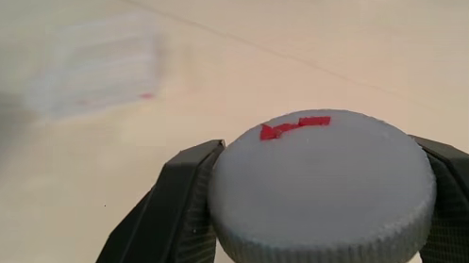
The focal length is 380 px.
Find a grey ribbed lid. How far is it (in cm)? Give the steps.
Location: (321, 205)
Opposite edges: (209, 199), (434, 199)
Span in pixels = 434 - 209 = 225 px
Physical span ≈ 4.4 cm
Depth = focal length * physical span / span in pixels = 380 * 4.4 / 225 = 7.4 cm
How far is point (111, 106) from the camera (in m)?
0.32
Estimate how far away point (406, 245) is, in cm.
6.5
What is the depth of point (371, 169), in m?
0.08
